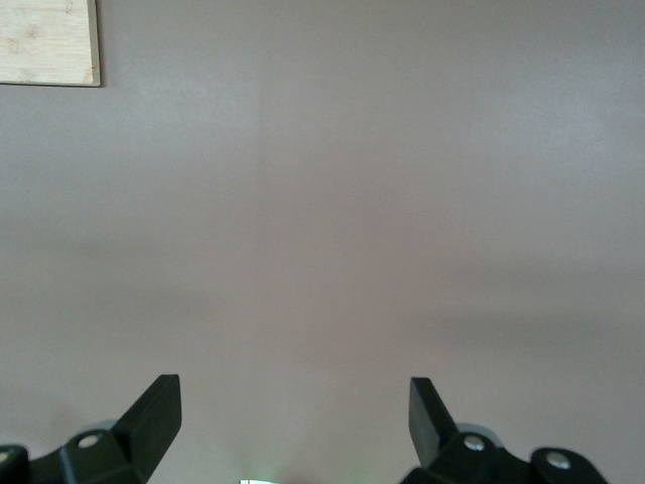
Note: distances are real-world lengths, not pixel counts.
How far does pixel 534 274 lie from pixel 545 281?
0.019 meters

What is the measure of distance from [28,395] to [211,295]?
15.22 inches

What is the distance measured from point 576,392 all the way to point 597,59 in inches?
18.48

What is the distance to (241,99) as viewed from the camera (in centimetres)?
53.7

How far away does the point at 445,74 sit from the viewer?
509 millimetres

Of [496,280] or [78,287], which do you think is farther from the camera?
[78,287]

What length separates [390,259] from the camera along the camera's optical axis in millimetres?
566

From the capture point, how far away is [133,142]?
0.562 m

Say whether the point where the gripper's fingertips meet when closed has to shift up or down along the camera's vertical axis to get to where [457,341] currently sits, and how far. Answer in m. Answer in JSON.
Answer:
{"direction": "down", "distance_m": 0.087}

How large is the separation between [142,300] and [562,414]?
675mm

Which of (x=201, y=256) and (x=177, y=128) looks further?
(x=201, y=256)

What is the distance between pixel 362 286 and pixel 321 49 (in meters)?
0.332

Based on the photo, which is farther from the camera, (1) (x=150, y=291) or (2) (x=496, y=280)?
(1) (x=150, y=291)

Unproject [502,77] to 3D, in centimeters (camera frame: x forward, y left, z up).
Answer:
(50.4, -23.1, 21.7)

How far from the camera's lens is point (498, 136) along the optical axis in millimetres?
520

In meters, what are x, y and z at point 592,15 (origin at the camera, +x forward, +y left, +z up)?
(0.481, -0.332, 0.284)

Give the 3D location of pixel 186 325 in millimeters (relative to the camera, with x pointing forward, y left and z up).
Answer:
(614, 218, -129)

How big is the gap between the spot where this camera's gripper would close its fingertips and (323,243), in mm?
410

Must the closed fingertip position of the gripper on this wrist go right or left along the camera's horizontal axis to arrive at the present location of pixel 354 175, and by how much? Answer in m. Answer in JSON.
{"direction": "right", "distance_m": 0.052}

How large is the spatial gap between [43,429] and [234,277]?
456 millimetres

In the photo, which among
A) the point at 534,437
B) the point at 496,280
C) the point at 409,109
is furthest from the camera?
the point at 534,437

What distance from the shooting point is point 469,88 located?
51.0 cm

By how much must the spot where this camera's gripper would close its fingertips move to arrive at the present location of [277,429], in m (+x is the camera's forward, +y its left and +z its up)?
(0.475, 0.067, -0.246)

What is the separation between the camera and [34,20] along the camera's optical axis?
1.751 ft

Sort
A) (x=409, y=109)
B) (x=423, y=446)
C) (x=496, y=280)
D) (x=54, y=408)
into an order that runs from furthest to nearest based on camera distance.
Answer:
(x=54, y=408) > (x=496, y=280) > (x=409, y=109) > (x=423, y=446)

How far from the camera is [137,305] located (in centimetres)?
61.4

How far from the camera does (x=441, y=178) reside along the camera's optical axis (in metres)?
0.537
